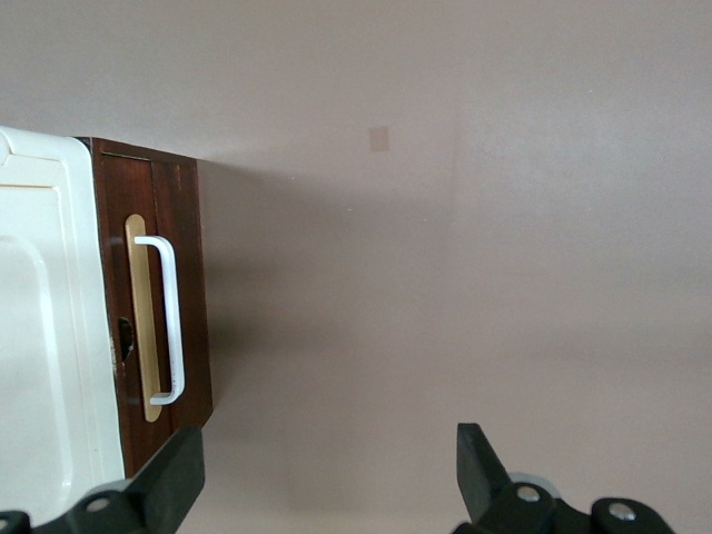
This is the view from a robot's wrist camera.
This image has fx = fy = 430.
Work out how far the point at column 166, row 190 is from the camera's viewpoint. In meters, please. about 0.46 meters
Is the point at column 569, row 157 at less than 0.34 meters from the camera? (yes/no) no
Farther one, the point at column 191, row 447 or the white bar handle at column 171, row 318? the white bar handle at column 171, row 318
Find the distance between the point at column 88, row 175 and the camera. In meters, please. about 0.34 meters
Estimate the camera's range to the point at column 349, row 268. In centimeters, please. about 56 centimeters
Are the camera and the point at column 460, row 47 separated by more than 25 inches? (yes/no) no
